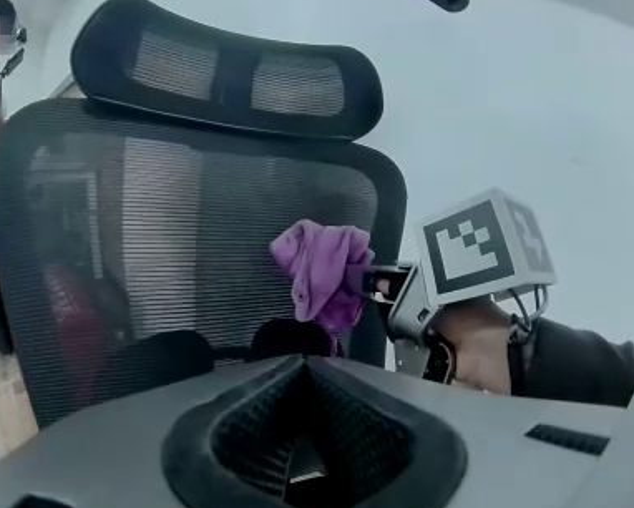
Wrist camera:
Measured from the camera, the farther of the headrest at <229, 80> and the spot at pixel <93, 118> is the headrest at <229, 80>.
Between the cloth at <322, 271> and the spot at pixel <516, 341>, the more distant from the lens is the cloth at <322, 271>.
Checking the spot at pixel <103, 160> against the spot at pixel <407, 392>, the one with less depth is the spot at pixel <407, 392>.
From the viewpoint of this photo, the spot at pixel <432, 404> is 0.070 m away.
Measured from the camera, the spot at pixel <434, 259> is 0.175 m away.
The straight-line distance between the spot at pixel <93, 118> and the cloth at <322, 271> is 0.304 m.
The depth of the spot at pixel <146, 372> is 0.236 m.
